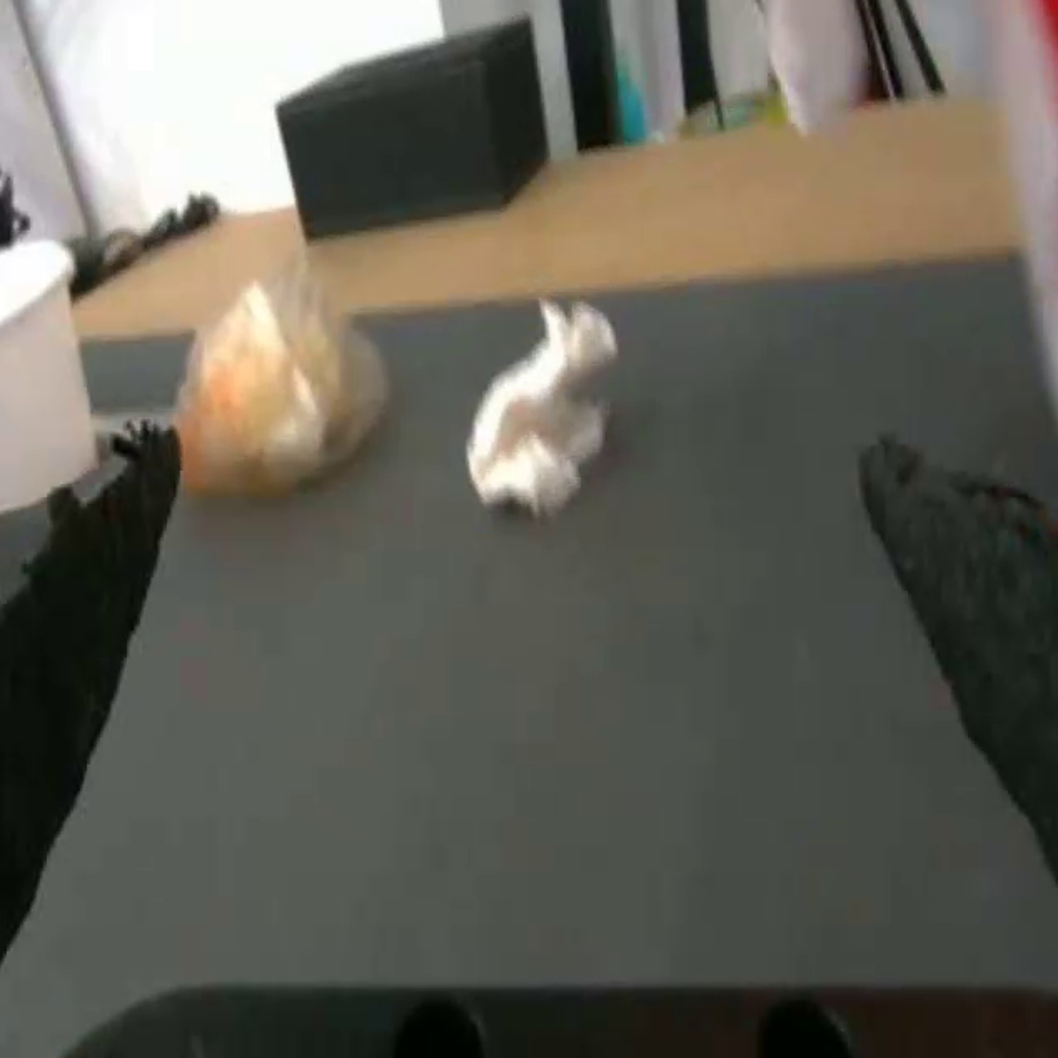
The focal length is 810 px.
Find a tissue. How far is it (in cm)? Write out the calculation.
Position in the image: (541, 416)
Edge pixels: (491, 381), (604, 438)
Apparent size = sqrt((604 - 491)^2 + (438 - 381)^2) = 127 px
Physical size ≈ 5.5 cm
Depth = focal length * physical size / apparent size = 810 * 5.5 / 127 = 35.1 cm
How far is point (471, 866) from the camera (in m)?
0.22
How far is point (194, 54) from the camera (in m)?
0.91
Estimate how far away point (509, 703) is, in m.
0.26
